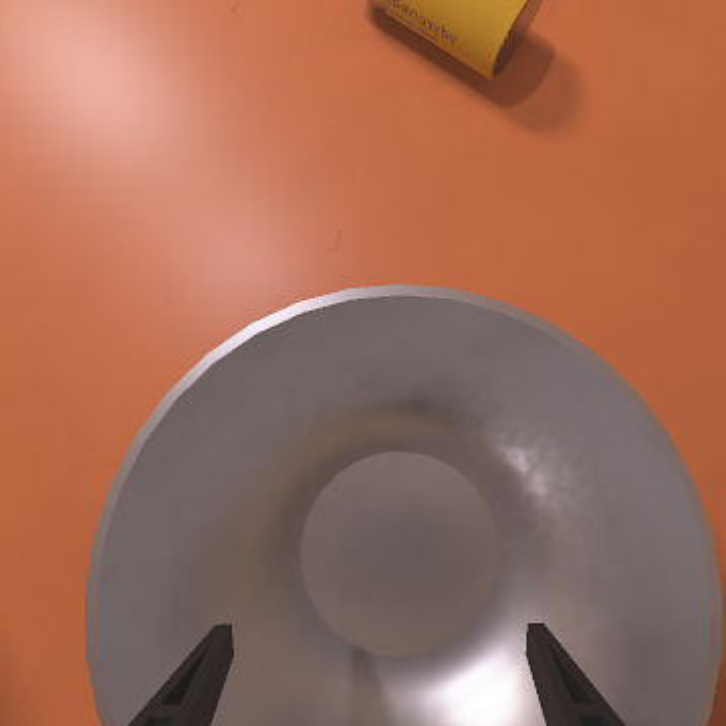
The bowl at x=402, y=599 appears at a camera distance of 0.182 m.
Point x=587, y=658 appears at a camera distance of 0.161 m.
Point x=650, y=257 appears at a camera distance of 0.194 m.
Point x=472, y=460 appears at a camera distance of 0.185 m.
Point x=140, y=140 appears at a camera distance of 0.209 m.
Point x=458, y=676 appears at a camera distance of 0.177 m.
